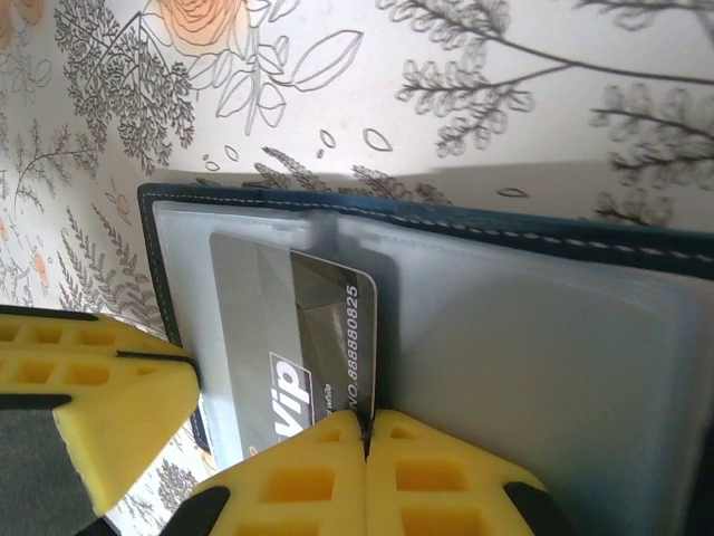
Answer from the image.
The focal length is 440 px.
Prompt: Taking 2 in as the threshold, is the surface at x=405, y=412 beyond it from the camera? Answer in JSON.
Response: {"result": true}

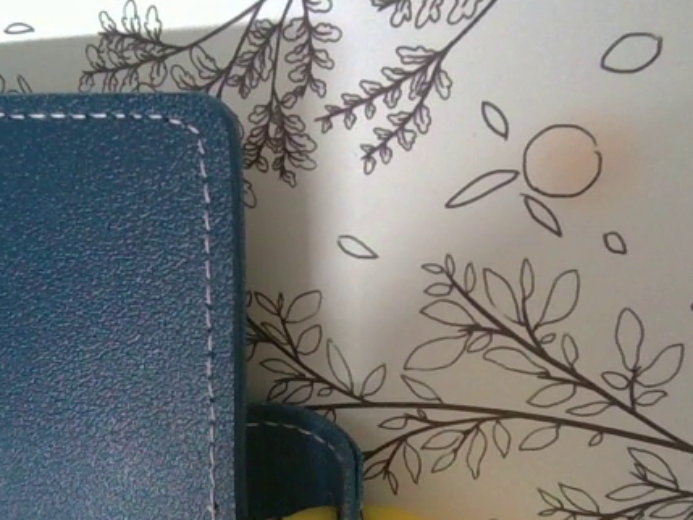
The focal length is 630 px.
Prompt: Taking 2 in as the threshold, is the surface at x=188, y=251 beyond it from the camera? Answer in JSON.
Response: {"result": true}

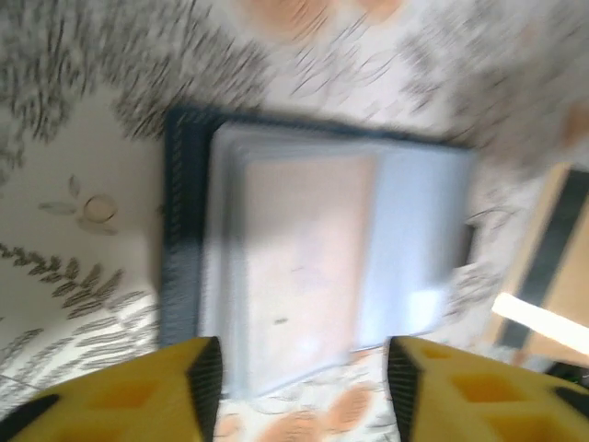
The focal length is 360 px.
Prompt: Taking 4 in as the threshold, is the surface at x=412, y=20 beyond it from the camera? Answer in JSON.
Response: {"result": true}

